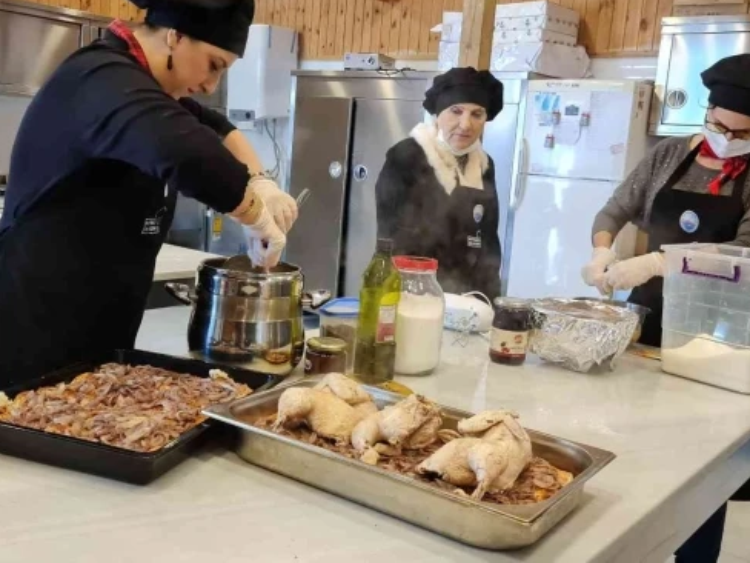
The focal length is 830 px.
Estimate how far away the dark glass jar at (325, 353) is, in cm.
154.0
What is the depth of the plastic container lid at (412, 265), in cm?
165.3
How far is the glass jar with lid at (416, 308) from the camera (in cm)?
166.6
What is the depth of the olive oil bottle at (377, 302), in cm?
160.5
